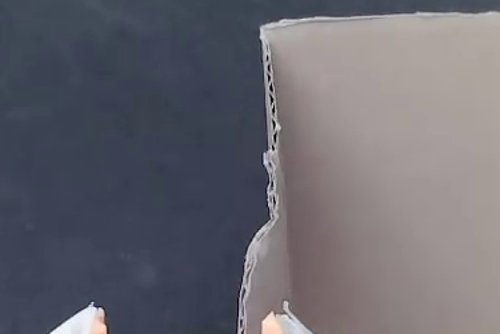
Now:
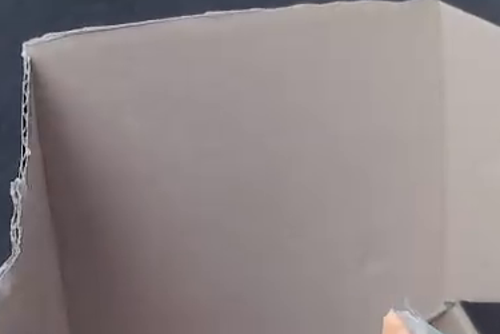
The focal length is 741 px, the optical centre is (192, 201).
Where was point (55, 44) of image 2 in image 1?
[291, 30]
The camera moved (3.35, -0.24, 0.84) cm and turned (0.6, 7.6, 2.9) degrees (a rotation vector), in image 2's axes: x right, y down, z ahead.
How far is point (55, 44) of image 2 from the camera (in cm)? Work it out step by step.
Same point in image 1: (291, 30)
Lens distortion: too large to triangulate
Depth by eye ≈ 17.5 cm
